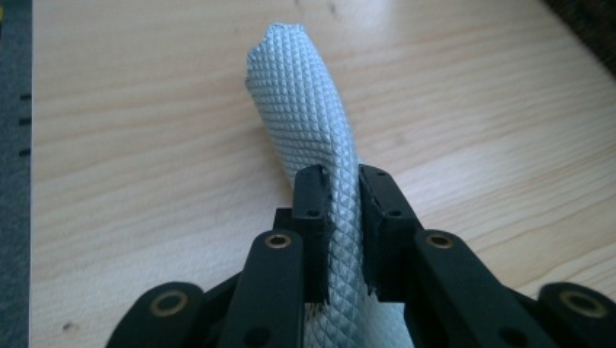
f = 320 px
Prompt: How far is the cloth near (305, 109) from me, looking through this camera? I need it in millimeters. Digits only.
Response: 106

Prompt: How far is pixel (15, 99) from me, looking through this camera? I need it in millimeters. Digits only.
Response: 830

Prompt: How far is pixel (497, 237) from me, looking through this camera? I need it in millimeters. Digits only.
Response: 143

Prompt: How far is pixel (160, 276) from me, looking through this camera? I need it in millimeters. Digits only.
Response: 123

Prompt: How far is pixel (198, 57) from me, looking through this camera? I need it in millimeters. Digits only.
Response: 172

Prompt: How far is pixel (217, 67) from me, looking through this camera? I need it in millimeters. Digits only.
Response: 170

